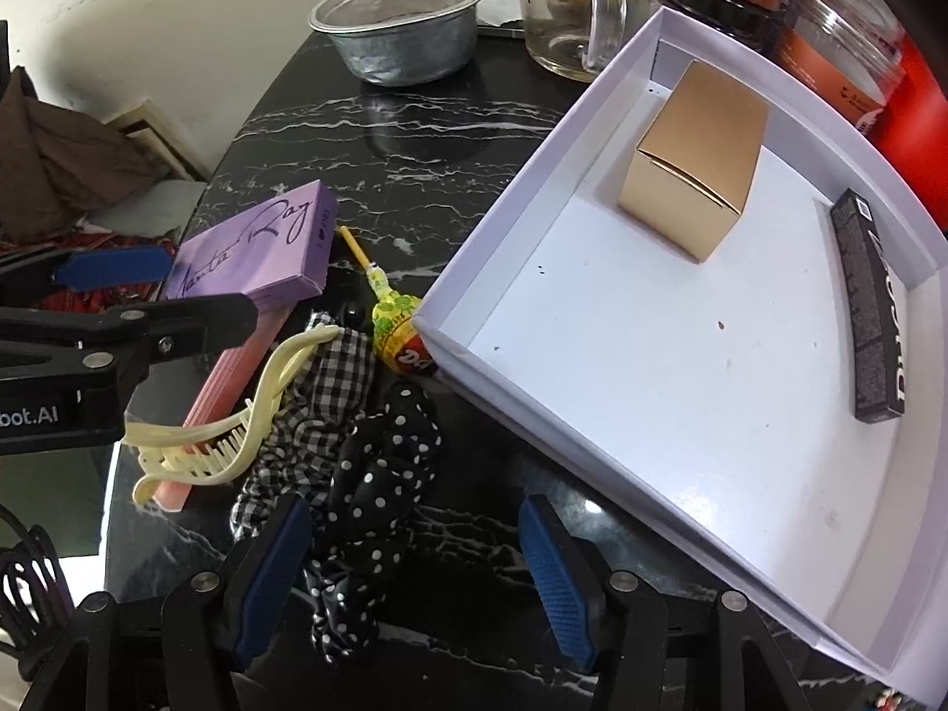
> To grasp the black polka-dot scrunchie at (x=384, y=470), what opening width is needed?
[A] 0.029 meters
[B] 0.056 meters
A
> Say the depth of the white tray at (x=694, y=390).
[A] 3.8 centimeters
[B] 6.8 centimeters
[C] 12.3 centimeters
C
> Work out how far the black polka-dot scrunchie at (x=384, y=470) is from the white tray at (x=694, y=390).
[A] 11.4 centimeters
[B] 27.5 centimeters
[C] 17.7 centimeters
A
